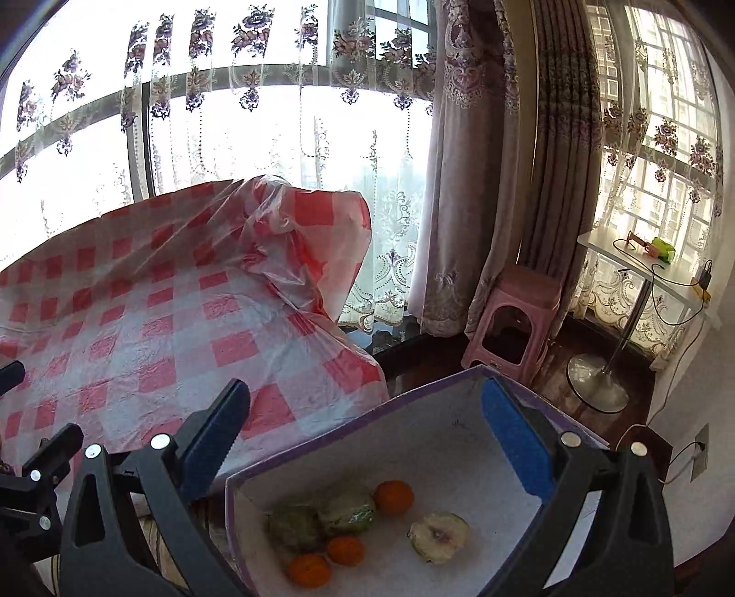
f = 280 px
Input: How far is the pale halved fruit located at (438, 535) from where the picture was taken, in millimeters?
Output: 208mm
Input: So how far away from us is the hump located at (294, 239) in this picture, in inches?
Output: 15.1in
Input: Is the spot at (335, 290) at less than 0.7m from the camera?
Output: yes
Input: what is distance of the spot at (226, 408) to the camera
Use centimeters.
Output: 8.5cm
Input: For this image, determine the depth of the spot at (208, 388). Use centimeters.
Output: 27.1cm
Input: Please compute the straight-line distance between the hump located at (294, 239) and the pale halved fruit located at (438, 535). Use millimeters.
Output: 408mm
